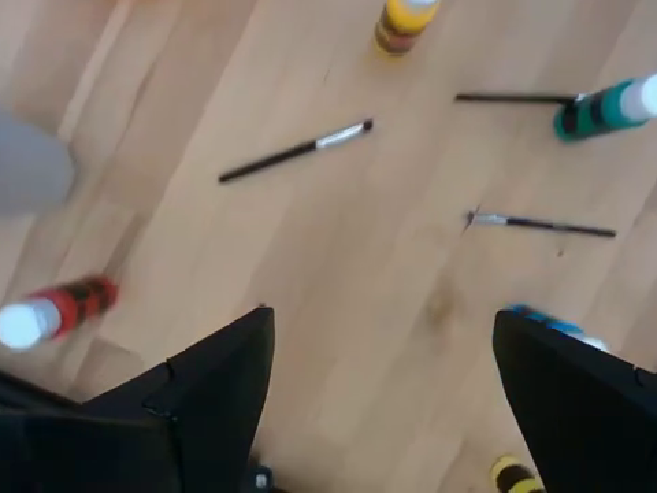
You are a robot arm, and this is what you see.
Q1. Distance of the red pot at pixel (55,308) from the lens?
(a) 11.2 inches
(b) 15.9 inches
(c) 7.9 inches
A1. (a)

Q2. Checking: how far is the point at (255,44) from my camera right now?
(a) 6.6 inches
(b) 14.1 inches
A2. (b)

Q3. Compute the depth difference, the point at (337,412) minus the point at (164,369).
(a) 12.3 inches
(b) 8.1 inches
A3. (a)

Q4. Please give distance of the point at (337,412) from the red pot at pixel (55,308).
(a) 29.5 inches
(b) 5.1 inches
(c) 9.2 inches
(d) 16.5 inches
A4. (c)

